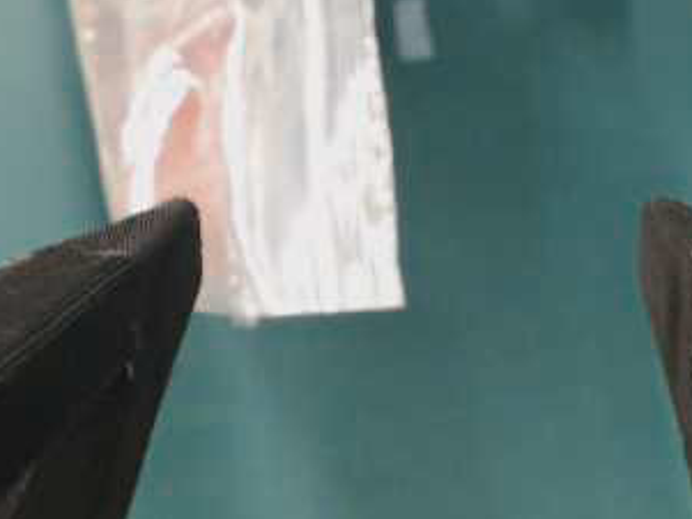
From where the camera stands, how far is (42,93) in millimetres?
424

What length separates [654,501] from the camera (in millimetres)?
410

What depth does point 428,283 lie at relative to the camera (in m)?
0.42

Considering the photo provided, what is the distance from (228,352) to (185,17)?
0.553 ft

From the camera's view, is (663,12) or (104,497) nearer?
(104,497)

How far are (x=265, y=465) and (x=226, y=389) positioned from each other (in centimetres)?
2.3

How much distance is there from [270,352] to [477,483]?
0.221 ft

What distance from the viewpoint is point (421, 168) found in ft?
1.38

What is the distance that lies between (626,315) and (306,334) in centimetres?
8.9

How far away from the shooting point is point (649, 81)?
0.42 m

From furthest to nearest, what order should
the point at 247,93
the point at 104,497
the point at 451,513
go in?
the point at 451,513 > the point at 247,93 > the point at 104,497

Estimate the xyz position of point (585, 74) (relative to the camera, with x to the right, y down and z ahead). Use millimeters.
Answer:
(68, -53, 421)

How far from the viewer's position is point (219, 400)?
0.42 metres

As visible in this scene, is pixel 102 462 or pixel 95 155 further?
pixel 95 155

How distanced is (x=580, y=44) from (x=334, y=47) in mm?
200

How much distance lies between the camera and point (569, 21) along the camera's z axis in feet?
1.39

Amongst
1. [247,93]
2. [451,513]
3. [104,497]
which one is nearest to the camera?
[104,497]

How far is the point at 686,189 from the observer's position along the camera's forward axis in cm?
41.7

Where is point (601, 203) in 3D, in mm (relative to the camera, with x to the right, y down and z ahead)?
(72, -16, 418)

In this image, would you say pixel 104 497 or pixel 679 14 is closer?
pixel 104 497

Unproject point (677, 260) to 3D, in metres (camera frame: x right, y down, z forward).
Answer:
(0.030, 0.000, 0.133)

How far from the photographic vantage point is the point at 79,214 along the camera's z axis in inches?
16.58

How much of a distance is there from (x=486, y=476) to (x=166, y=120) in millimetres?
185
